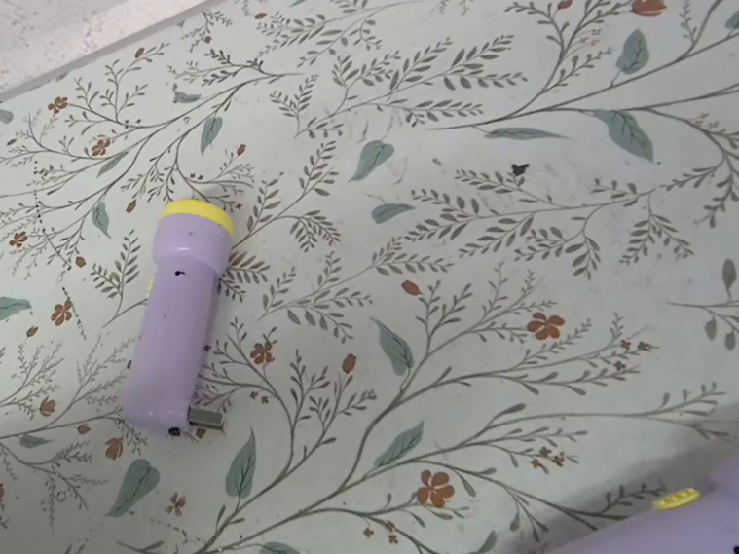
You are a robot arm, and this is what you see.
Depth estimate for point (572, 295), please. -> 358 mm
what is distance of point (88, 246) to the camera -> 419 mm
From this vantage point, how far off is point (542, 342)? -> 348 mm
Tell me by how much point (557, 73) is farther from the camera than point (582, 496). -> 112 mm
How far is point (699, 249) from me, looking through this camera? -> 361 mm
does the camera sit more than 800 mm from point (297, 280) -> no
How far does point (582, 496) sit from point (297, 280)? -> 165 mm
